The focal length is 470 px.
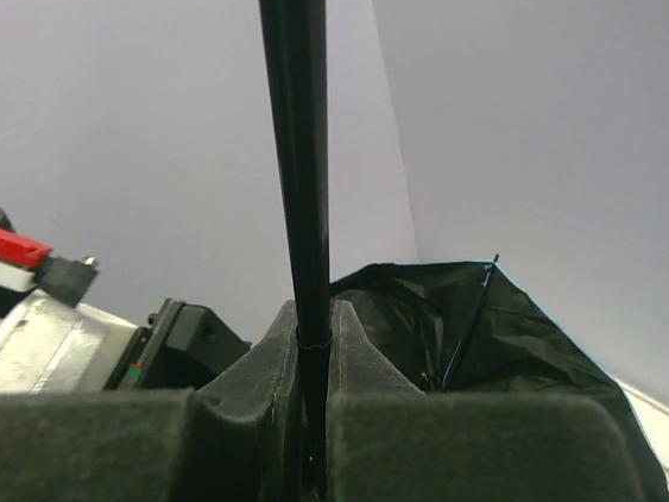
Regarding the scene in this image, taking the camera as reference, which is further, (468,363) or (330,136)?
(330,136)

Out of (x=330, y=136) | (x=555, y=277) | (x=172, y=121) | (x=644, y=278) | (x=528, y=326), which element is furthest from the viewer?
(x=330, y=136)

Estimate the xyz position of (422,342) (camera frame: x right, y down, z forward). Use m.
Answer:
(0.083, 0.086, 0.438)

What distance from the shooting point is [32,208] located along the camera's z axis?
22.66 inches

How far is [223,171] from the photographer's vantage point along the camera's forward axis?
695 mm

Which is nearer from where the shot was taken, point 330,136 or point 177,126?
point 177,126

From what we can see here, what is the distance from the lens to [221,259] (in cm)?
74.4

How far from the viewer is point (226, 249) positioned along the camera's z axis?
74.1 cm

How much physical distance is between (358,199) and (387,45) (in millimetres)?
263

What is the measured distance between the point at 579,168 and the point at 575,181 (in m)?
0.020

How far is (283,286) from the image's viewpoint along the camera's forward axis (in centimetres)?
82.7

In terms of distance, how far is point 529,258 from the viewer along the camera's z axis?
28.40 inches

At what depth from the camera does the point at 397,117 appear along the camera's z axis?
83.3cm

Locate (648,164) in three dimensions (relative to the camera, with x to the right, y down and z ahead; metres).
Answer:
(0.344, -0.095, 0.501)

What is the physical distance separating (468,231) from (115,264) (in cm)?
56.7

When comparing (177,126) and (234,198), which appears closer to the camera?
(177,126)

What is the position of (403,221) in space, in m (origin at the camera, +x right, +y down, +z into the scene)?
(0.138, -0.058, 0.938)

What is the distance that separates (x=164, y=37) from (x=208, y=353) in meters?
0.525

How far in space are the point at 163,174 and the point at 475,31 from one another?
0.464 metres

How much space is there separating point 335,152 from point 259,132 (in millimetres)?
145

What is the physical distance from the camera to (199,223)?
70.1 cm

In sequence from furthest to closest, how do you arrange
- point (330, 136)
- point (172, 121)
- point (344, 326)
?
point (330, 136) → point (172, 121) → point (344, 326)

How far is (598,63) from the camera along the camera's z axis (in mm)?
496
